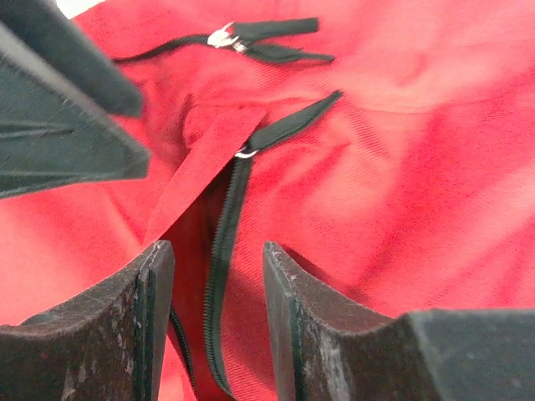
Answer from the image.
Tell me how much farther the gripper must advance to line up with the black zipper at [224, 225].
Answer:
about 1.6 cm
